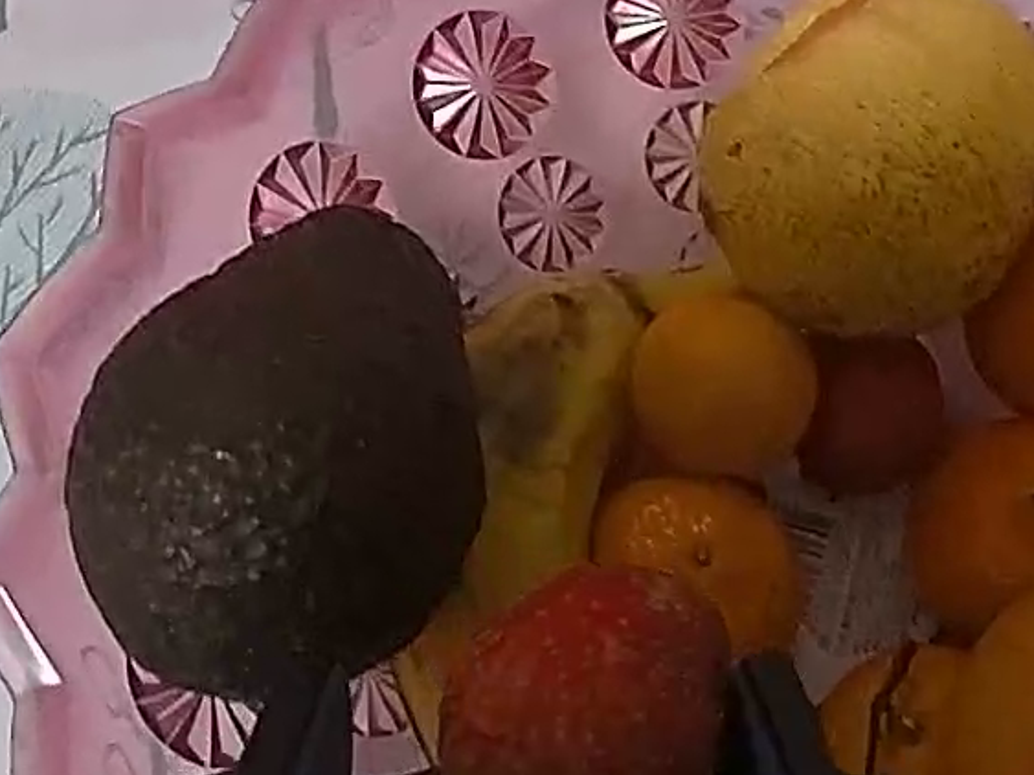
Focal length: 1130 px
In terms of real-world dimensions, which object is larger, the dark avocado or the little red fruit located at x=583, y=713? The dark avocado
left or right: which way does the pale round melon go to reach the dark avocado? Left
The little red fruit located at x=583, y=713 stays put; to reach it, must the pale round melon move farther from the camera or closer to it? Closer
